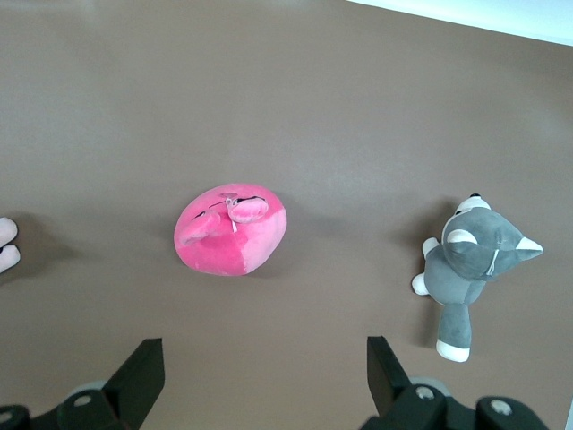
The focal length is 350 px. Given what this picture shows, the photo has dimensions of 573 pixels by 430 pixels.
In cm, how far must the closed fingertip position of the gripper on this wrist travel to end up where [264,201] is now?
33.3

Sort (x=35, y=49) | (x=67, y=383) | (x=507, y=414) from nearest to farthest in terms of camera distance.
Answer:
(x=507, y=414), (x=35, y=49), (x=67, y=383)

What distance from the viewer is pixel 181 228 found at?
0.556m

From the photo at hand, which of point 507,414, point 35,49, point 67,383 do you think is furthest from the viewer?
point 67,383

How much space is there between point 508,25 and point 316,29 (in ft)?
1.172

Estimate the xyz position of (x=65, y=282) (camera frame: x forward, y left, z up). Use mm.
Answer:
(652, 423, -126)

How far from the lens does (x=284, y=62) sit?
2.092ft

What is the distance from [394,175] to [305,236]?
0.672ft

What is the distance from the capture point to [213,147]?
2.113 ft

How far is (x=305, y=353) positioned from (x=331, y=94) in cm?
49.7

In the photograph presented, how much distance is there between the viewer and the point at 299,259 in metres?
0.662

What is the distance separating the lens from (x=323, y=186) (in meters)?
0.655

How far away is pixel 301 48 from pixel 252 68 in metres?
0.098

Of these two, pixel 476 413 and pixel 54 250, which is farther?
pixel 54 250

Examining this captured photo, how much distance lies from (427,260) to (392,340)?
0.576ft

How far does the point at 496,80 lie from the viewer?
650 mm

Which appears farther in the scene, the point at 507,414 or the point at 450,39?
the point at 450,39

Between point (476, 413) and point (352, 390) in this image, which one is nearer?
point (476, 413)

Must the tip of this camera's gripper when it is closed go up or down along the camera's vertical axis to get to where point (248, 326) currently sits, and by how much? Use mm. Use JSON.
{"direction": "down", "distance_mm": 153}

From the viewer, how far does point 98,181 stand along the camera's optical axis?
0.642 m

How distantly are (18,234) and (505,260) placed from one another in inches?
33.27

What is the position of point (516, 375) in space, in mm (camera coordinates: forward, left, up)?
(689, -457, -320)

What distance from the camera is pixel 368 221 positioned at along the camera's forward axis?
66.1 cm

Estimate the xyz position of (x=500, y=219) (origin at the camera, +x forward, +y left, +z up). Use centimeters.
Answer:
(53.4, -33.0, -0.5)

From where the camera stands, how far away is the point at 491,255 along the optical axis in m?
0.518

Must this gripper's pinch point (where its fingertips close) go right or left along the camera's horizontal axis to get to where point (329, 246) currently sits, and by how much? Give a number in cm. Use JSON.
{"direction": "right", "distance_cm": 8.8}

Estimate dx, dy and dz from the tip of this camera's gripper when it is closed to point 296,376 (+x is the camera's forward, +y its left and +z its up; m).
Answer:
(0.513, -0.027, -0.255)
